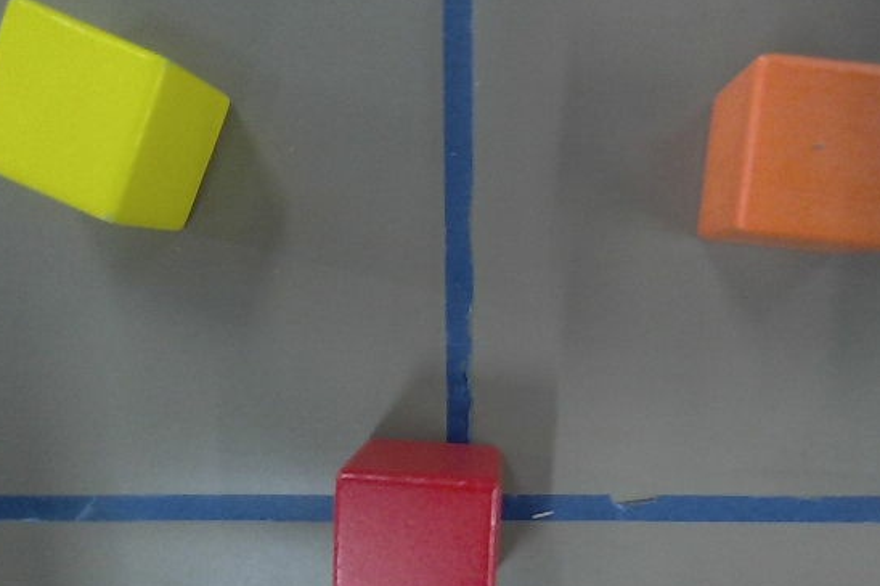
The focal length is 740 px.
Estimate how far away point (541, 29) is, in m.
0.249
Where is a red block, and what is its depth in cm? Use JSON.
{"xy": [418, 504], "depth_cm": 22.1}
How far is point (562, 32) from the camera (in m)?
0.249
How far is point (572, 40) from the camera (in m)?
0.249
